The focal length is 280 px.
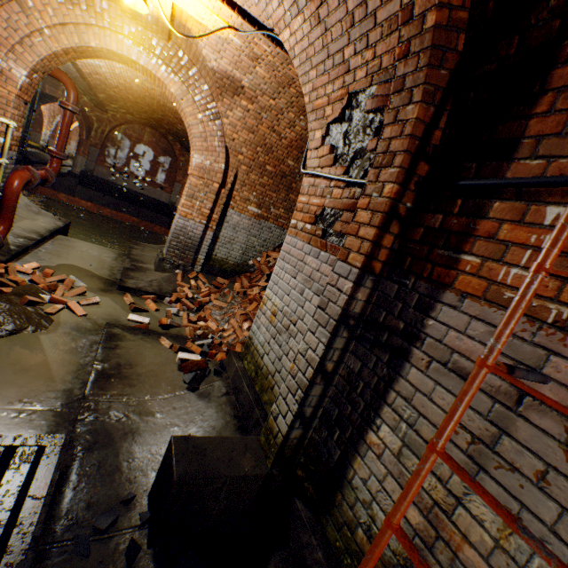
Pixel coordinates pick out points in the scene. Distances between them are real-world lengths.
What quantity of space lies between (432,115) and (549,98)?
0.51m

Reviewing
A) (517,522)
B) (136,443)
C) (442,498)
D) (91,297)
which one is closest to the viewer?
(517,522)

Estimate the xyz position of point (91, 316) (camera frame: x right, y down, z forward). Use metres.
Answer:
(-2.93, 0.49, 4.33)

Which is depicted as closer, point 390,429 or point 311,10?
point 390,429

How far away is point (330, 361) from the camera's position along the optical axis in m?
1.93

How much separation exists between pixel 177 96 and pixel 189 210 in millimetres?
2361

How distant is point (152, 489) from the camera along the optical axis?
2027 millimetres

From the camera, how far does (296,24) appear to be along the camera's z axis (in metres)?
2.80

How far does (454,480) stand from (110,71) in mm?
12957

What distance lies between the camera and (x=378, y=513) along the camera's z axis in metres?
1.51

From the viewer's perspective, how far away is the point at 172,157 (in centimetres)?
1927

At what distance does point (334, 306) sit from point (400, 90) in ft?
4.43

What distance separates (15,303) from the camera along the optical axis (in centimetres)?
381

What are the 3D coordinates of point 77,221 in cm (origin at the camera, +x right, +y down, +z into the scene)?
(-1199, -364, 1650)

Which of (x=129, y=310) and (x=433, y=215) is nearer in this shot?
(x=433, y=215)

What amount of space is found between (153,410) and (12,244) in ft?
16.1

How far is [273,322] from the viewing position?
9.78 ft

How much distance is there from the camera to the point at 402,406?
155cm

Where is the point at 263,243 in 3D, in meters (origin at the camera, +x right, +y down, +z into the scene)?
(-0.59, -1.14, 8.02)

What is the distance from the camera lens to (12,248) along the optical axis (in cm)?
513

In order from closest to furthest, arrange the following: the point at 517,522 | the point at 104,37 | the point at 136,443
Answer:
the point at 517,522 → the point at 136,443 → the point at 104,37

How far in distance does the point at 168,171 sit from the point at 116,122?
12.4 feet

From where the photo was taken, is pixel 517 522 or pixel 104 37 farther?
pixel 104 37
